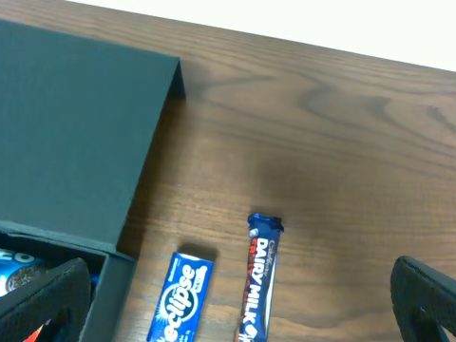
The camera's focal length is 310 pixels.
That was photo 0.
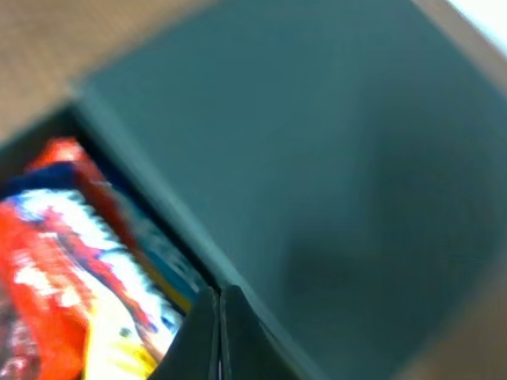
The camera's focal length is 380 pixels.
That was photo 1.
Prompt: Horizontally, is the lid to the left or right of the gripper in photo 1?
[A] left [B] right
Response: [B]

